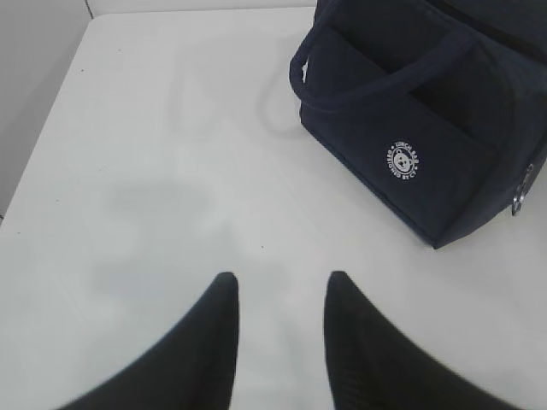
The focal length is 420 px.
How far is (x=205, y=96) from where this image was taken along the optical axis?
1.778 ft

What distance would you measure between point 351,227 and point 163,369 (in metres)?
0.357

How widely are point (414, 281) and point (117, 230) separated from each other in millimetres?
288

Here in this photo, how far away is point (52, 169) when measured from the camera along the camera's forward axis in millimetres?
473

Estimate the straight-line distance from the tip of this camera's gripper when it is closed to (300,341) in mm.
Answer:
248

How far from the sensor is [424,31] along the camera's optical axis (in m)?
0.302

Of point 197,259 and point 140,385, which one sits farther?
point 197,259

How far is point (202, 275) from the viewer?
0.388m

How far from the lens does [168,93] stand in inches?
21.51

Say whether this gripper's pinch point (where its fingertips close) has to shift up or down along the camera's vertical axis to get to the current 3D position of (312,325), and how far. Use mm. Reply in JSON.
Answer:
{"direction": "down", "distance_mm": 78}

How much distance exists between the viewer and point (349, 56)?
0.378m

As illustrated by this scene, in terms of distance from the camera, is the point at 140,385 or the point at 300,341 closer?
the point at 140,385

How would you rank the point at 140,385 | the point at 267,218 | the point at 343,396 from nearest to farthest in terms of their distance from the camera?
the point at 140,385, the point at 343,396, the point at 267,218

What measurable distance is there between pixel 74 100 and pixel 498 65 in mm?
484

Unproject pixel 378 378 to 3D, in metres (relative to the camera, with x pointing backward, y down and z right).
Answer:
(-0.069, 0.031, 0.017)

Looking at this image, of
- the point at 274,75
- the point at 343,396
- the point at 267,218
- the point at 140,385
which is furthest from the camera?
the point at 274,75

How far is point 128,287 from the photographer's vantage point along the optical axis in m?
0.383

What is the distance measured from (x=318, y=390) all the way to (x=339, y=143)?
0.791 ft

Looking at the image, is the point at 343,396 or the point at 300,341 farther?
the point at 300,341

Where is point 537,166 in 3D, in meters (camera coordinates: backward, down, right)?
(-0.371, -0.022, 0.231)

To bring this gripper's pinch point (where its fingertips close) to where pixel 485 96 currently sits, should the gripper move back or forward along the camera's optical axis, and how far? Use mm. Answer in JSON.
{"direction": "forward", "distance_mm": 166}

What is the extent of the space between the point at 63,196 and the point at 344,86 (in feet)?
1.023

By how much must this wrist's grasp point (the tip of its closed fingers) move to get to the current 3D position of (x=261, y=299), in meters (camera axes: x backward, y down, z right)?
(-0.253, 0.061, -0.013)

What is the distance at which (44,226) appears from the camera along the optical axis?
42.6cm

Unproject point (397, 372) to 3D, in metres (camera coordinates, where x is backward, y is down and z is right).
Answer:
(-0.071, 0.030, 0.021)

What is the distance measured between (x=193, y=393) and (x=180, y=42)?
0.616 m

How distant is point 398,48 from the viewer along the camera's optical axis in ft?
1.079
